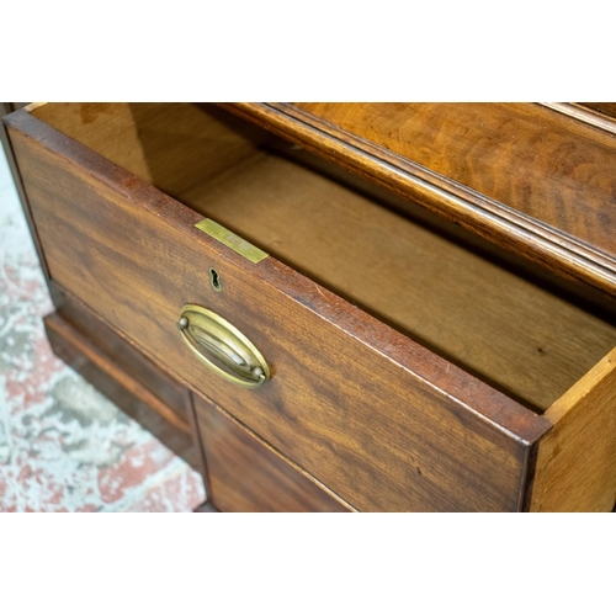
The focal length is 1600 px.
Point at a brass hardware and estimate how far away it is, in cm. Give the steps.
Location: (222, 348)
Endpoints: (181, 312), (264, 382)
Span in pixels = √((264 − 181)² + (382 − 312)²) = 109 px
Actual span ≈ 9.0 cm
Distance = focal length × actual span ÷ span in pixels = 1600 × 9.0 ÷ 109 = 132.1 cm
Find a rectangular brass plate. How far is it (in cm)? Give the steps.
Location: (232, 240)
Endpoints: (198, 222), (263, 259)
Span in pixels = √((263 − 198)² + (259 − 222)²) = 75 px
Actual span ≈ 5.9 cm
Distance = focal length × actual span ÷ span in pixels = 1600 × 5.9 ÷ 75 = 125.9 cm
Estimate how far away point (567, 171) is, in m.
1.323
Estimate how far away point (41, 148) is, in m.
1.417
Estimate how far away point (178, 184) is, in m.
1.655
